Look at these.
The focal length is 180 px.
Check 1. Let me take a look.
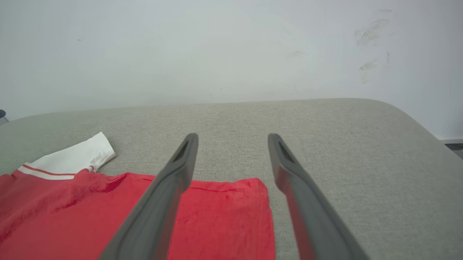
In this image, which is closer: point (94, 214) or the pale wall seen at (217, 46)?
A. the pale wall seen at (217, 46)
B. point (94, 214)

B. point (94, 214)

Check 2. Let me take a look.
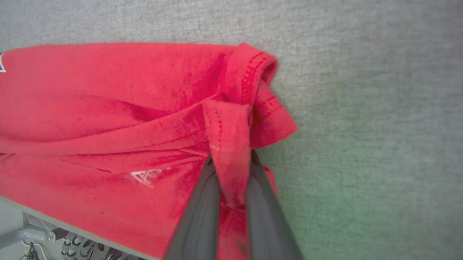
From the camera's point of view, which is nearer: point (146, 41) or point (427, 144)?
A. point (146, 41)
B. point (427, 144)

B. point (427, 144)

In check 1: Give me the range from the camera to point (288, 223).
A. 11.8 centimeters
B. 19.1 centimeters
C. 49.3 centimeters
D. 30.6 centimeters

B. 19.1 centimeters

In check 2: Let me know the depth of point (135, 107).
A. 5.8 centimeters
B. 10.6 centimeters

B. 10.6 centimeters

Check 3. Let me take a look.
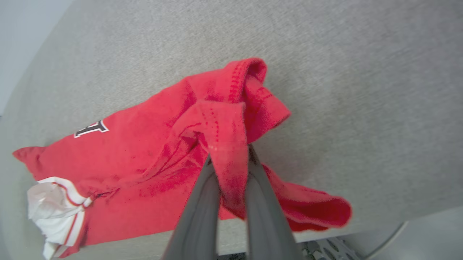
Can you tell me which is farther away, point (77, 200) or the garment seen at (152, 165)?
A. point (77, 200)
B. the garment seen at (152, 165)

A. point (77, 200)

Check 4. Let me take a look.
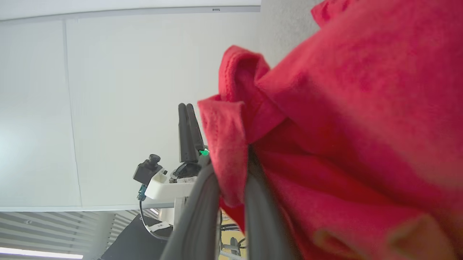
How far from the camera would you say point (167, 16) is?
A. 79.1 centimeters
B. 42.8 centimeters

A. 79.1 centimeters

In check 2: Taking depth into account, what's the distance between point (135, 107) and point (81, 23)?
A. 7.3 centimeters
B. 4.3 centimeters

A. 7.3 centimeters

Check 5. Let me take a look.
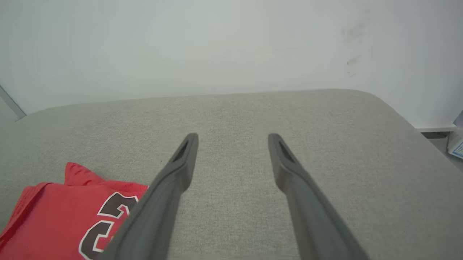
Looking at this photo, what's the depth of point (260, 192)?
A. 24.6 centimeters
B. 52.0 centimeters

A. 24.6 centimeters

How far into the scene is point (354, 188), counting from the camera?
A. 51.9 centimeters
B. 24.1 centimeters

B. 24.1 centimeters

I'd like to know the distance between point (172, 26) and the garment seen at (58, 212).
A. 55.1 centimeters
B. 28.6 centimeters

A. 55.1 centimeters

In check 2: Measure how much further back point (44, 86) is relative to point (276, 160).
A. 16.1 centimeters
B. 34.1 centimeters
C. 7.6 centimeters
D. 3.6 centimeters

D. 3.6 centimeters

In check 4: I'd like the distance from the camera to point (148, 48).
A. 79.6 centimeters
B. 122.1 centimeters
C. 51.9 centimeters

A. 79.6 centimeters

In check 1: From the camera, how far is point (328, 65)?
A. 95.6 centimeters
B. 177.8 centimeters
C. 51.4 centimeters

C. 51.4 centimeters

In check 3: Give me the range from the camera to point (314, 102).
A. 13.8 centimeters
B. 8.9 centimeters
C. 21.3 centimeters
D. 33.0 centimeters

A. 13.8 centimeters

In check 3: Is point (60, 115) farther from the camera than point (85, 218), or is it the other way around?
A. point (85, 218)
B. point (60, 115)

B. point (60, 115)

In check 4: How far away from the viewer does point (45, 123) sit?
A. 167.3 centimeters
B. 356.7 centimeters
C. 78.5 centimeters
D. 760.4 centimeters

C. 78.5 centimeters

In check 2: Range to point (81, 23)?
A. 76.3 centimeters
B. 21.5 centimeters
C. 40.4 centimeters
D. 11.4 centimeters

D. 11.4 centimeters

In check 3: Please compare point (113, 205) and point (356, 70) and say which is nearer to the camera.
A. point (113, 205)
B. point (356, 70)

B. point (356, 70)

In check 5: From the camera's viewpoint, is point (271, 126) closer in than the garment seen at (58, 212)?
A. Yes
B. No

B. No

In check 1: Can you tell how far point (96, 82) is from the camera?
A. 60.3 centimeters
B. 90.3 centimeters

A. 60.3 centimeters

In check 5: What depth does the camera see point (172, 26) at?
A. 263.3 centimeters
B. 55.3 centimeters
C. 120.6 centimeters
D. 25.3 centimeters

B. 55.3 centimeters

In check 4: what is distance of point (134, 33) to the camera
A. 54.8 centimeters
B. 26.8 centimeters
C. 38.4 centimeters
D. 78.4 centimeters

D. 78.4 centimeters

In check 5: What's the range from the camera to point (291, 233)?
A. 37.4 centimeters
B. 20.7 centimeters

B. 20.7 centimeters

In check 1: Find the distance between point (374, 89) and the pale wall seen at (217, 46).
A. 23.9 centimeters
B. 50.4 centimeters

B. 50.4 centimeters

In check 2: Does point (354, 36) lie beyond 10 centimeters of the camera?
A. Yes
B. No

B. No

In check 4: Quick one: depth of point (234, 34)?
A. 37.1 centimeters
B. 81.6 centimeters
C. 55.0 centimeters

B. 81.6 centimeters

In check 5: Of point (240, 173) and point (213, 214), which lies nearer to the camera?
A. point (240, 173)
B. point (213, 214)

B. point (213, 214)

